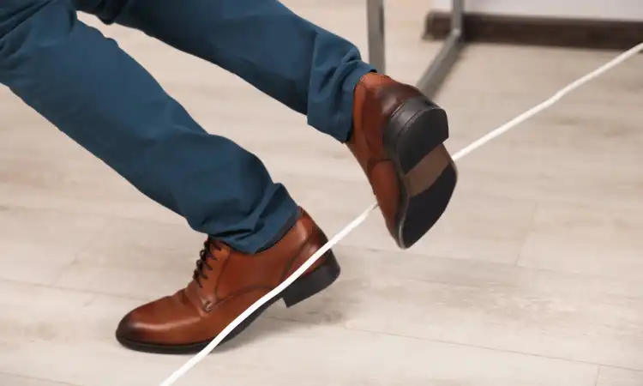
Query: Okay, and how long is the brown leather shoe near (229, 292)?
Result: Approximately 0.9 feet
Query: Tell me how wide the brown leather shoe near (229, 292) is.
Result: Approximately 0.4 feet
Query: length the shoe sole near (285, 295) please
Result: Approximately 0.9 feet
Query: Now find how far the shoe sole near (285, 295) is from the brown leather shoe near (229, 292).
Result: Approximately 0.2 feet
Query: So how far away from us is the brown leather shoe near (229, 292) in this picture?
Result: Approximately 5.2 feet
